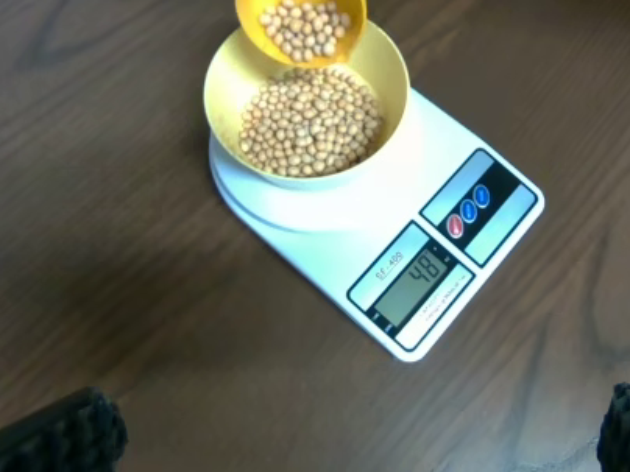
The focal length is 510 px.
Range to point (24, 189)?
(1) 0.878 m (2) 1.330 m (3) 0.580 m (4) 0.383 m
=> (4)
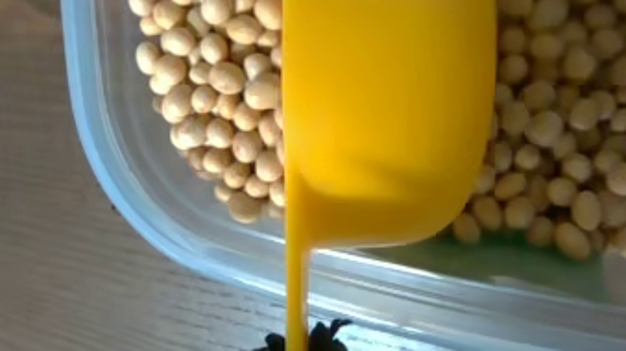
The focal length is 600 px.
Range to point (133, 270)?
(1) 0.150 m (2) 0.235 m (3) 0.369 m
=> (2)
